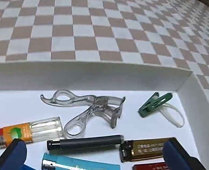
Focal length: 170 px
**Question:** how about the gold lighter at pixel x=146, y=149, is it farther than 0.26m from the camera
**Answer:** no

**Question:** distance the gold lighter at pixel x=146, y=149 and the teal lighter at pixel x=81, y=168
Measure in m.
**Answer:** 0.077m

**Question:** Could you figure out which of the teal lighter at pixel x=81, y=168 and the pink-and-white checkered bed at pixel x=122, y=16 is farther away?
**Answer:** the pink-and-white checkered bed

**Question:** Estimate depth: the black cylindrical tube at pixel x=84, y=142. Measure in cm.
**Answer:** 16.5cm

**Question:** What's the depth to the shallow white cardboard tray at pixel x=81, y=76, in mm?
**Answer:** 202mm

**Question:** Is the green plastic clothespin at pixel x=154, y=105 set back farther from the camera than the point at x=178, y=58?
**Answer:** no

